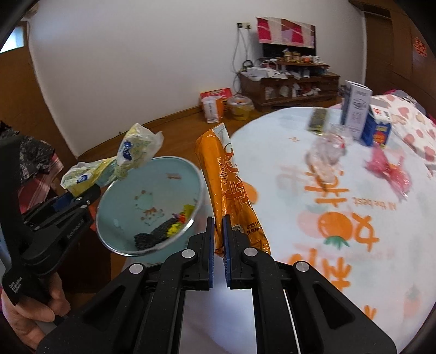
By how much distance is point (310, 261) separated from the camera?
5.87 inches

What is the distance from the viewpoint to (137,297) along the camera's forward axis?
0.048 meters

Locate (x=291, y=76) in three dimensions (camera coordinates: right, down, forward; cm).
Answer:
(84.7, -113.7, 148.1)

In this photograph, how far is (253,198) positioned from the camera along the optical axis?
0.729ft

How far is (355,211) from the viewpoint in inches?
6.97

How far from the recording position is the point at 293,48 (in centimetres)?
146.8

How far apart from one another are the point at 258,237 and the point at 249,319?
9.3 centimetres

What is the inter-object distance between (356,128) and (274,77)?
146.8 centimetres

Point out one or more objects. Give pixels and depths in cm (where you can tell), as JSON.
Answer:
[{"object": "pink candy wrapper", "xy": [389, 169]}, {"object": "round table", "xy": [340, 275], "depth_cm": 12.7}, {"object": "long orange snack bag", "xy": [226, 185], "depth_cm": 13.1}, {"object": "white carton", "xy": [354, 106]}, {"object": "clear plastic wrapper", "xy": [327, 155]}, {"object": "dark packet", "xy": [317, 120], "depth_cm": 32.8}]

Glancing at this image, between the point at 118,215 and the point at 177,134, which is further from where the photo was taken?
the point at 177,134

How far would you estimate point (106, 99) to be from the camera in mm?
1477

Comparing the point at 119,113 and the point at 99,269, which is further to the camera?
the point at 119,113

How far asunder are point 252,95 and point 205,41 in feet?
2.736

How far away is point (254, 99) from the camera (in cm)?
167.9

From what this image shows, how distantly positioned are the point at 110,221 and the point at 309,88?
2.343 metres

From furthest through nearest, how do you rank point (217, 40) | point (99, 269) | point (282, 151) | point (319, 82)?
point (319, 82), point (217, 40), point (99, 269), point (282, 151)

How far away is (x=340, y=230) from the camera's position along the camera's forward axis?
16.7 cm

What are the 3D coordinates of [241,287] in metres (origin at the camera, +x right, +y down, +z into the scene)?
(0.011, 0.047, 0.062)
